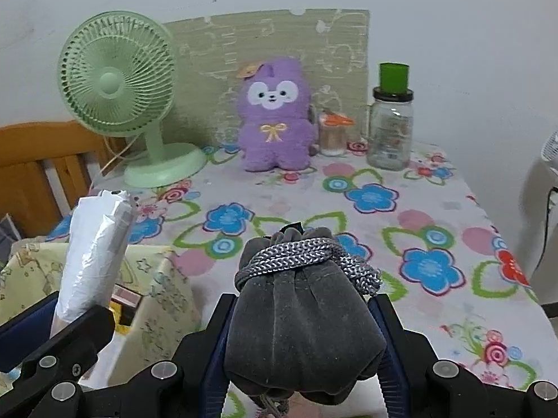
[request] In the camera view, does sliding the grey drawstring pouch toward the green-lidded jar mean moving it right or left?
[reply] right
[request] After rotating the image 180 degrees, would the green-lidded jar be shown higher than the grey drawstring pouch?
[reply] no
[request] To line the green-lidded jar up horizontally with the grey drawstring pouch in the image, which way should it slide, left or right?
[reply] left
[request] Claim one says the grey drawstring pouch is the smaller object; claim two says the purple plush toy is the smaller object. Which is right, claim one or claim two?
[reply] claim one
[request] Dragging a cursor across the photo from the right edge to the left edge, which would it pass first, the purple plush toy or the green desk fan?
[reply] the purple plush toy
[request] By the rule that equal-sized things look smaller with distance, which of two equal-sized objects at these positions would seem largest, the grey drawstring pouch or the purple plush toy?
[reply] the grey drawstring pouch
